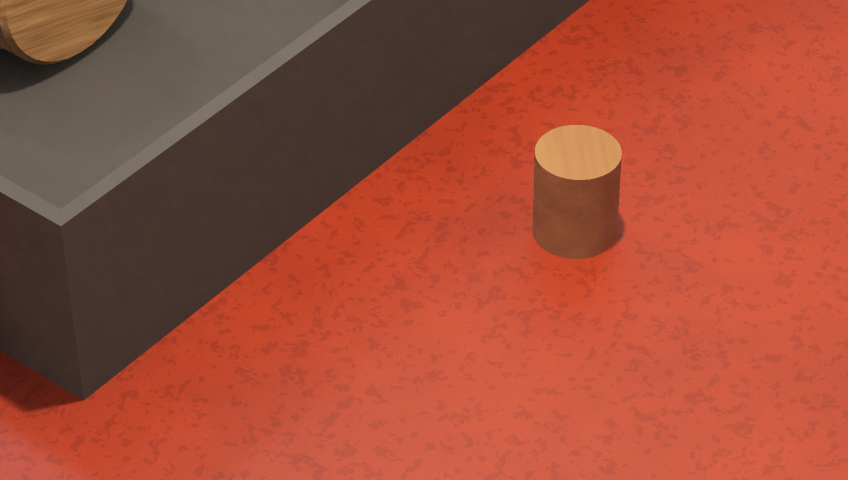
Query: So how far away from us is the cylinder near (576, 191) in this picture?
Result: 0.860 meters
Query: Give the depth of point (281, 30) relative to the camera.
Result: 0.975 meters
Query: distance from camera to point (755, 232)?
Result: 0.890 meters
